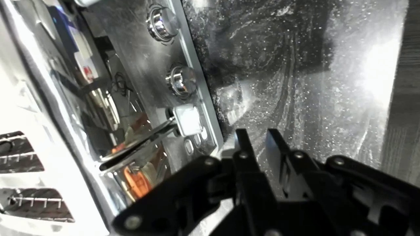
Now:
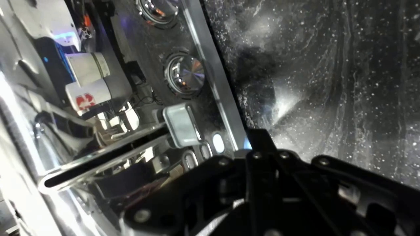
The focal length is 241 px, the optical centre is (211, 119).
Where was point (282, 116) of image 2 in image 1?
[246, 111]
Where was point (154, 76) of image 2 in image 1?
[161, 82]
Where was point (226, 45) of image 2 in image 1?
[205, 56]
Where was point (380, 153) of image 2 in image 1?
[308, 134]
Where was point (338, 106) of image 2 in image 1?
[285, 105]
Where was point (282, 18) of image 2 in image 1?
[251, 43]
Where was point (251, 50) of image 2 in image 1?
[226, 62]
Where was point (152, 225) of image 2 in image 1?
on the gripper
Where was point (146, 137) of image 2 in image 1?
[162, 129]
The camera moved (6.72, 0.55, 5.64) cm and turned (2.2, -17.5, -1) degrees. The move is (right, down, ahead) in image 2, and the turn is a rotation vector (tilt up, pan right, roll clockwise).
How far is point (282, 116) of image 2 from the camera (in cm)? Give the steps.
Match in image 1: (246, 111)
Lens distortion: small
With the camera's turn undone = (246, 111) rotated by (-2.2, 17.5, 1) degrees = (327, 121)
Disparity in x = 327 - 282 = 45 px
Pixels from centre = 327 - 211 = 116 px
Depth = (focal length · move right - pixels from centre · move ahead) / disparity = (241 · 6.72 - 116 · 5.64) / 45 = (1619.52 - 654.24) / 45 = 965.28 / 45 = 21.5 cm
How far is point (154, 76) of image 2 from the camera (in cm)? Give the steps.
Match in image 1: (161, 82)
Lens distortion: small
With the camera's turn undone = (161, 82) rotated by (-2.2, 17.5, 1) degrees = (236, 92)
Disparity in x = 236 - 154 = 82 px
Pixels from centre = 236 - 211 = 25 px
Depth = (focal length · move right - pixels from centre · move ahead) / disparity = (241 · 6.72 - 25 · 5.64) / 82 = (1619.52 - 141) / 82 = 1478.52 / 82 = 18.0 cm
